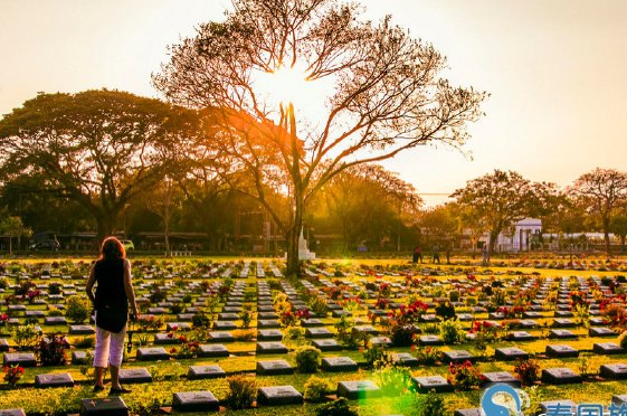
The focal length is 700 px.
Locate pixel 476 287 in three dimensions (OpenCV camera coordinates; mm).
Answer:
(5940, 2908, 25427)

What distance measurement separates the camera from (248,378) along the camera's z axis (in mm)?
9248

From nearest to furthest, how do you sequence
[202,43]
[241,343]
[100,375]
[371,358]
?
[100,375] < [371,358] < [241,343] < [202,43]

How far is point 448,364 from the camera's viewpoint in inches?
458

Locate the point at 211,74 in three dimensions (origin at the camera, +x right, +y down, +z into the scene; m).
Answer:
(-4.31, -5.67, 29.72)

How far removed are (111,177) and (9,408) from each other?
150ft

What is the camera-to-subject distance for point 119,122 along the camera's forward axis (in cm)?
4971

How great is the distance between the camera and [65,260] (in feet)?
142

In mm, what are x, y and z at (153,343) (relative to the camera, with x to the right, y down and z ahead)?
(-2943, 2501, 12958)

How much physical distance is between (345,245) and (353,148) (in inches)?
1675

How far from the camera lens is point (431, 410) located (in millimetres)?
7460

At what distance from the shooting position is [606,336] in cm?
1468

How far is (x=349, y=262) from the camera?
4762 centimetres

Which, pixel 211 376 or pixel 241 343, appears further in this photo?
pixel 241 343

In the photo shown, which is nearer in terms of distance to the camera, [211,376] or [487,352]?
[211,376]

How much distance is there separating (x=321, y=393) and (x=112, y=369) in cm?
272

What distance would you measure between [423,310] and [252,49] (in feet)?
55.5

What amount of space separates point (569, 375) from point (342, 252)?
201 ft

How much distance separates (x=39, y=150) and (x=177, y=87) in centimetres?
2345

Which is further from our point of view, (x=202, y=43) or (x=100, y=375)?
(x=202, y=43)

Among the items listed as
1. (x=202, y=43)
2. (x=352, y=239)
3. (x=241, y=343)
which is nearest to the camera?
(x=241, y=343)

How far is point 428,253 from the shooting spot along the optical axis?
7263 centimetres

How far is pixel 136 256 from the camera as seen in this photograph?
185 ft
